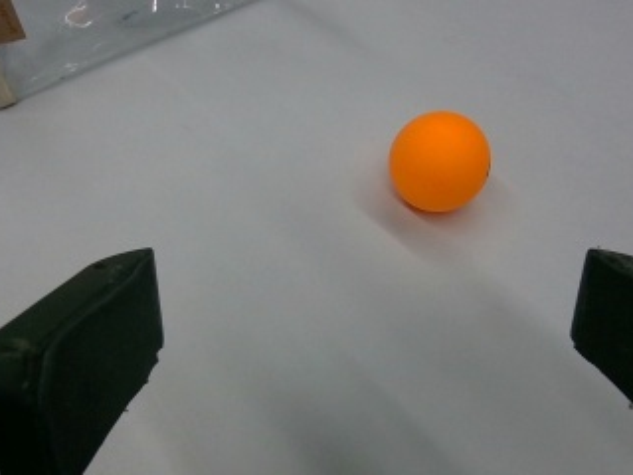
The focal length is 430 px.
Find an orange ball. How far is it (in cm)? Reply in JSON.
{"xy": [440, 161], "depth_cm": 15.8}
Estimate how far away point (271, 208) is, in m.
0.183
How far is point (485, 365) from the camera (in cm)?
14.8
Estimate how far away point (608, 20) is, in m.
0.267
